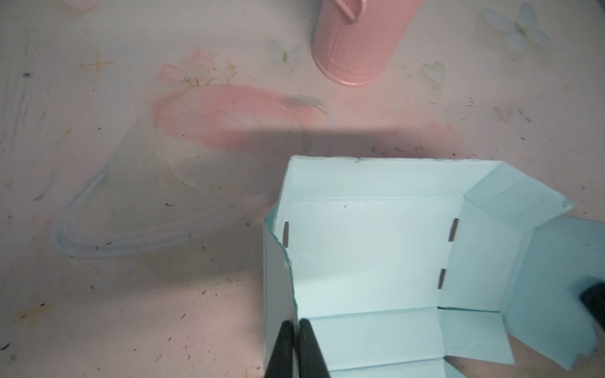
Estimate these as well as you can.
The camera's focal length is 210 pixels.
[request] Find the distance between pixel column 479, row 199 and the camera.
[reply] ~17.0 cm
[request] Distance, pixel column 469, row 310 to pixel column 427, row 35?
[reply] ~33.0 cm
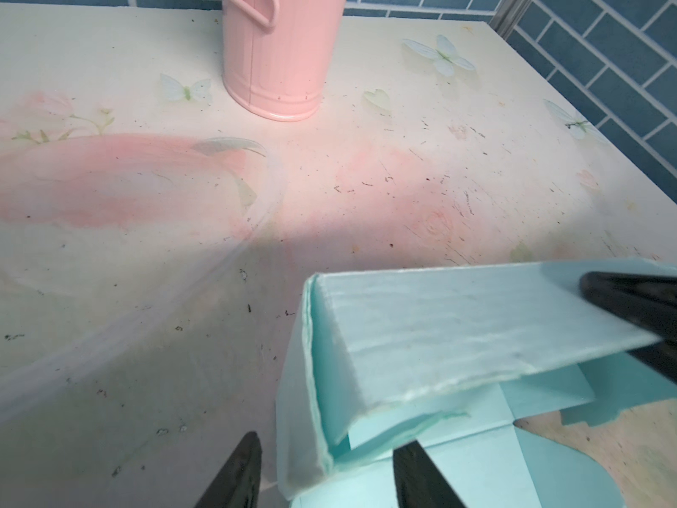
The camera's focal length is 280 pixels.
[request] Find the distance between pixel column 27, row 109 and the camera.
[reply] ~19.5 cm
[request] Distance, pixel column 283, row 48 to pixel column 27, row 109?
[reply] ~18.2 cm
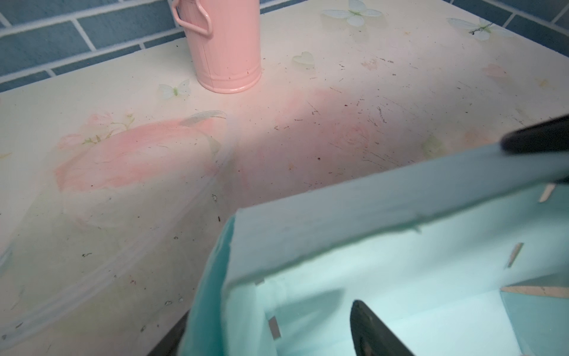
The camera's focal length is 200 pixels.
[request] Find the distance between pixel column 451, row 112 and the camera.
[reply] ~26.7 cm
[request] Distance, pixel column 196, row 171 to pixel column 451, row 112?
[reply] ~33.4 cm
